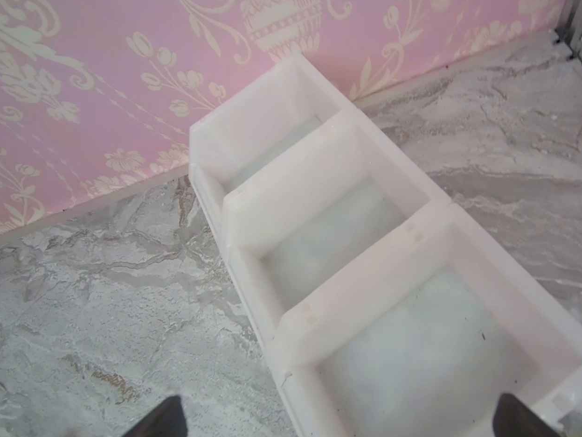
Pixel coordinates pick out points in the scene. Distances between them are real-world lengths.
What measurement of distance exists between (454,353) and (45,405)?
41.5cm

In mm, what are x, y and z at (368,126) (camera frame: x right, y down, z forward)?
(68, -73, 265)

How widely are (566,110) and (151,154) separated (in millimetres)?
502

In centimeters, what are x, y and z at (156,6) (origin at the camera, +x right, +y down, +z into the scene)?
(-12.3, -18.6, 32.9)

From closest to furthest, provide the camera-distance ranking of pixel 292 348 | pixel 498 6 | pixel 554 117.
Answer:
1. pixel 292 348
2. pixel 554 117
3. pixel 498 6

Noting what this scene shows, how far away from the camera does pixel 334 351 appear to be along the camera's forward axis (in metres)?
0.266

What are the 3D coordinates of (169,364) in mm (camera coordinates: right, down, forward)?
(-117, 136, 326)

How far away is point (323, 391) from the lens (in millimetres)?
256

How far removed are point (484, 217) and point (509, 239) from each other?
0.094 ft

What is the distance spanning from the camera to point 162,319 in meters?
0.356

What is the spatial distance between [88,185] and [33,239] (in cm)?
10.6

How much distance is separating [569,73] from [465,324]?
27.5 cm

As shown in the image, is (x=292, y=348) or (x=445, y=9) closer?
(x=292, y=348)

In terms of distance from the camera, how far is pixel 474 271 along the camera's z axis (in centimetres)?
21.5

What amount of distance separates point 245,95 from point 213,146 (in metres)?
0.065

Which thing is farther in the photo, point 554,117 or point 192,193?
point 192,193

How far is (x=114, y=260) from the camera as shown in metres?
0.430

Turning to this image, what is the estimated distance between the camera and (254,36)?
35.6 centimetres

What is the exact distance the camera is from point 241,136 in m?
0.384

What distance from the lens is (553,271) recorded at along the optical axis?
0.224 m

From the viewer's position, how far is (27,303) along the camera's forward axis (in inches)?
17.85

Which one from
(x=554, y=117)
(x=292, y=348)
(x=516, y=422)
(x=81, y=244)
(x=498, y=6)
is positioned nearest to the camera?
(x=516, y=422)

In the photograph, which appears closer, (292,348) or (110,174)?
(292,348)
